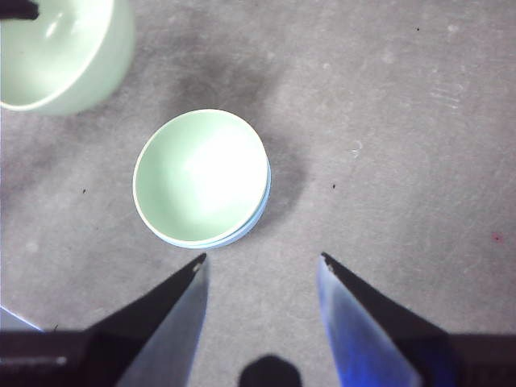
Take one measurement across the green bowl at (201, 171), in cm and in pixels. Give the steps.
True size ≈ 13.0 cm
Edge pixels: (137, 209), (262, 146)
Size in pixels = sqrt((262 - 137)^2 + (209 - 146)^2) = 140 px
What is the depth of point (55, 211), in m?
0.439
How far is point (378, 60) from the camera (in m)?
0.450
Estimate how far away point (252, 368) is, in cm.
32.8
